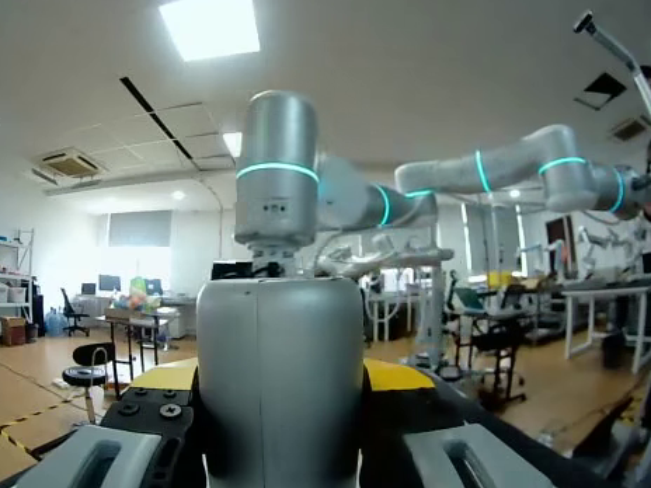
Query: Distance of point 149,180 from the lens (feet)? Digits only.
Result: 12.2
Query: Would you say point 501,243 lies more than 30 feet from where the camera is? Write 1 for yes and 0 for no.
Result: 0
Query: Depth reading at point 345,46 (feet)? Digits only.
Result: 6.0
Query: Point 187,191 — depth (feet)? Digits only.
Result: 14.2
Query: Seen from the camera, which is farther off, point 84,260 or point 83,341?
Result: point 84,260
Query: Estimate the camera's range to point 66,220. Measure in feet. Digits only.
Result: 12.6
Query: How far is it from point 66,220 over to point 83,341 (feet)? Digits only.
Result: 7.4
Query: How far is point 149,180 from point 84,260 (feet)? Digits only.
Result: 7.9
